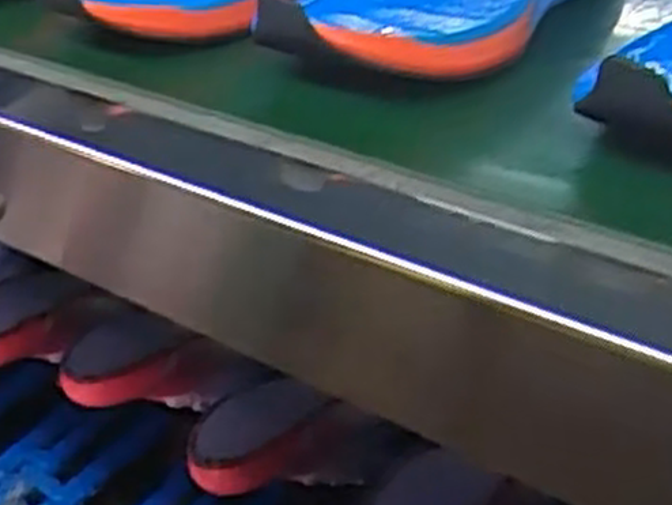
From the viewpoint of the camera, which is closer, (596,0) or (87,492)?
(596,0)

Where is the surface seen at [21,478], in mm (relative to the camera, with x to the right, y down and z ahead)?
(-251, 180, 833)

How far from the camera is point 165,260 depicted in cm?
43.3

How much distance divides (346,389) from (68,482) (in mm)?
498

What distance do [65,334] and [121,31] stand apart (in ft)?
1.365

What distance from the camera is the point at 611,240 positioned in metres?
0.357

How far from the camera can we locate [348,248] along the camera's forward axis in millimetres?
366

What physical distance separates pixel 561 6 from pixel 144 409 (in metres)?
0.510

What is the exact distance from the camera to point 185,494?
2.639 ft

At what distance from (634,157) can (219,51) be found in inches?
8.23

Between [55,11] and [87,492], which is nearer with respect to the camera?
[55,11]

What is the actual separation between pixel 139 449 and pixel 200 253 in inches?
18.56

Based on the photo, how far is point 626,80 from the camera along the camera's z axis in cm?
35.4

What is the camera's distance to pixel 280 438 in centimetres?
70.8

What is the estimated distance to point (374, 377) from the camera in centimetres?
39.7

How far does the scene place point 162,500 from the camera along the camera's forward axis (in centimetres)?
80.5

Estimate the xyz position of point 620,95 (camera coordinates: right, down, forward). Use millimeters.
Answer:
(96, -53, 357)

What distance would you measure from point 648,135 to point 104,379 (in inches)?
19.15

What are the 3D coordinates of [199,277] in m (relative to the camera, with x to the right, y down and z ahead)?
(-0.055, 0.010, 0.423)

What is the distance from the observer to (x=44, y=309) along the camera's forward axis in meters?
0.857
